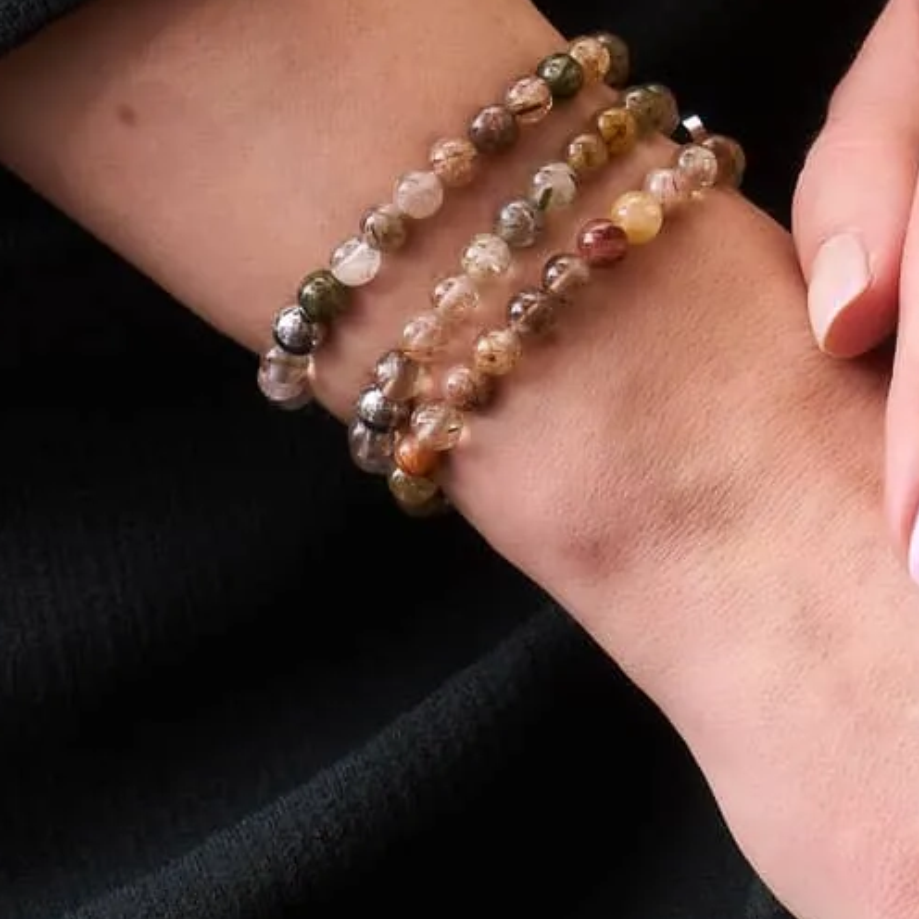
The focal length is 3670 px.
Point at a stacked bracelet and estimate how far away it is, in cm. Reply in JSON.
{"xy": [428, 202], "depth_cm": 43.2}
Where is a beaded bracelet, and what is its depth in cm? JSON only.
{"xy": [465, 388], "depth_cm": 43.1}
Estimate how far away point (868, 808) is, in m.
0.415
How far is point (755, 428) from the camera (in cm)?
43.0
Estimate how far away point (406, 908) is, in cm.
45.7
